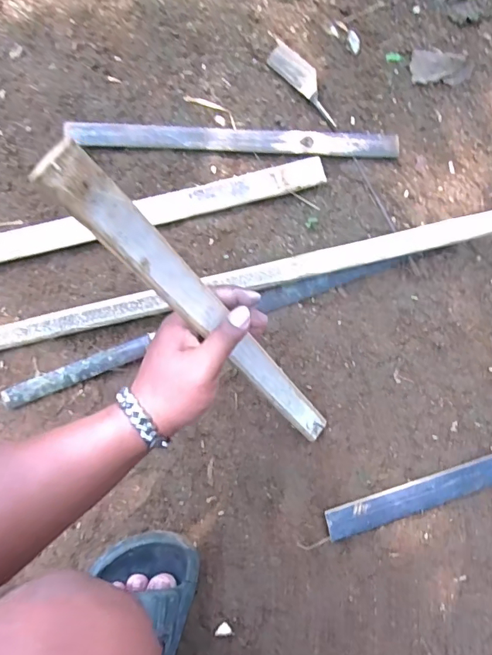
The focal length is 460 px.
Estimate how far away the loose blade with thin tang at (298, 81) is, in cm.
60.9
